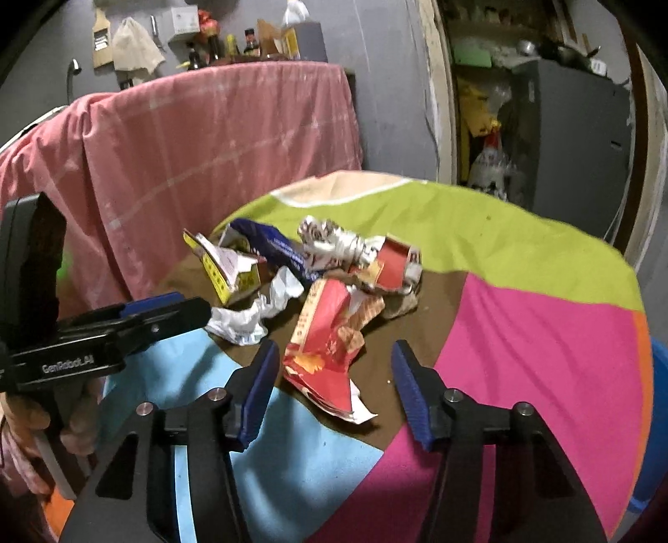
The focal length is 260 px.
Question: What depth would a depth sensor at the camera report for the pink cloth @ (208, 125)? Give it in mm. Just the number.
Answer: 268

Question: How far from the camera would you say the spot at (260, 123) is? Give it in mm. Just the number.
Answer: 336

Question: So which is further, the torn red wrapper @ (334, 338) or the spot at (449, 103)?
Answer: spot at (449, 103)

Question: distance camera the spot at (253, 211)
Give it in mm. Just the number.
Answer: 313

